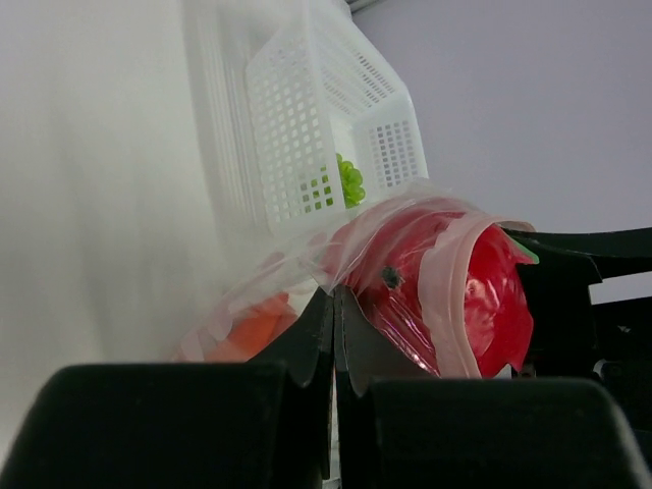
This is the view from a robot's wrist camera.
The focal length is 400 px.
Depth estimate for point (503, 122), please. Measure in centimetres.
71.3 centimetres
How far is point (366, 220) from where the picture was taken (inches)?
6.0 inches
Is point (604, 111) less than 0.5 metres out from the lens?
no
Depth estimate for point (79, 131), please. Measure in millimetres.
251 millimetres
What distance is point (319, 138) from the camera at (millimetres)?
336 millimetres
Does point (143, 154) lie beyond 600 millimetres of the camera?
no
